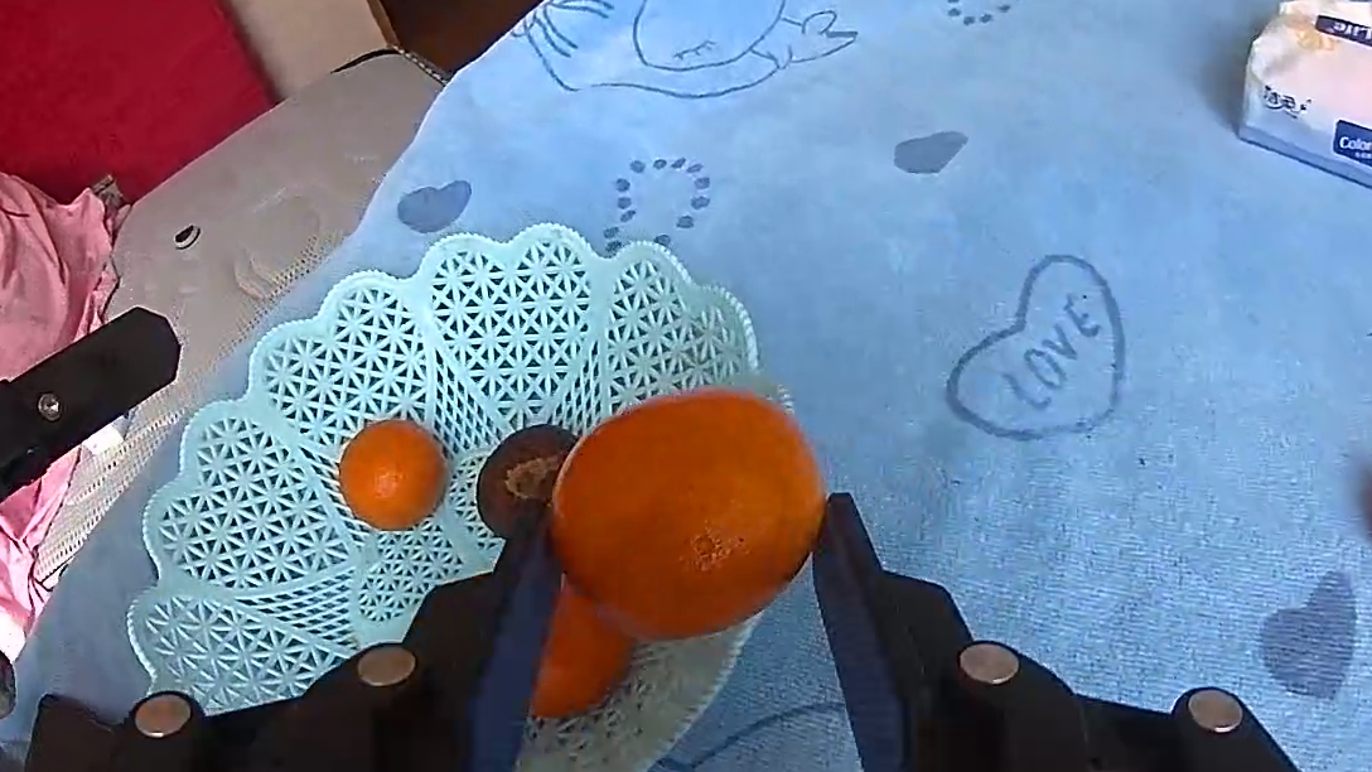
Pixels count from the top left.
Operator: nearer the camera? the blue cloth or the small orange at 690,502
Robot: The small orange.
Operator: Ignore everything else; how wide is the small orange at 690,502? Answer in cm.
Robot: Around 4.0 centimeters.
